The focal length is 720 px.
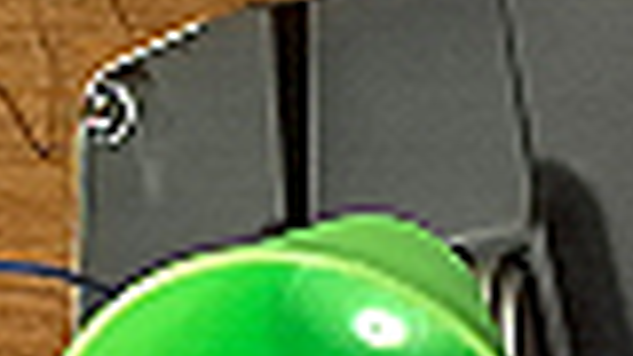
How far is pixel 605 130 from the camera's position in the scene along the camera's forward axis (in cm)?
40.1

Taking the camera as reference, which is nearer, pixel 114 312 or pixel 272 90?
pixel 114 312

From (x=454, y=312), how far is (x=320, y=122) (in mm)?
458

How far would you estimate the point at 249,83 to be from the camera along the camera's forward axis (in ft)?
1.91

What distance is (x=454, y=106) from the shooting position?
506 millimetres

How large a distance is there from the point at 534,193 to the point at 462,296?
0.30 meters

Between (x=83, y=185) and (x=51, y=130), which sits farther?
(x=51, y=130)

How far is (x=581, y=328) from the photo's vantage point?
389 mm

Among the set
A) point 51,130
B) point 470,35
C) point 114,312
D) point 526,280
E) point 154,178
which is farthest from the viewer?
point 51,130

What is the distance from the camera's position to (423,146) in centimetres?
51.8

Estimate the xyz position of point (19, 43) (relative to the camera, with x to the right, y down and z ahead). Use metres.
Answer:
(-0.413, -0.192, 1.062)

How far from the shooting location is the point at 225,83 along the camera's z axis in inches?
23.51

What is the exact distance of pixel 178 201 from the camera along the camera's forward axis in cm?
60.8

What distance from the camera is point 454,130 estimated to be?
0.50m

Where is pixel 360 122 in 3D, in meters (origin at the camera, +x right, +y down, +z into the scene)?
(0.035, -0.044, 0.560)

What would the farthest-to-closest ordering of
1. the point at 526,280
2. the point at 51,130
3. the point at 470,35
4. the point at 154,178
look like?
the point at 51,130 → the point at 154,178 → the point at 470,35 → the point at 526,280

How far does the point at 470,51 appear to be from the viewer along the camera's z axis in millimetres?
508

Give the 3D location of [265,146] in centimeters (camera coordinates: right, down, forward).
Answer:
(-3.8, -2.5, 56.1)

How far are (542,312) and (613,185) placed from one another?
0.288 ft

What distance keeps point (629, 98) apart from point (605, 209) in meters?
0.07

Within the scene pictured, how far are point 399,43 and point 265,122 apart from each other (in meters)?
0.12

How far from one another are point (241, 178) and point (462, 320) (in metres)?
0.45

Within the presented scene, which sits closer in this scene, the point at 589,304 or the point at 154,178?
the point at 589,304
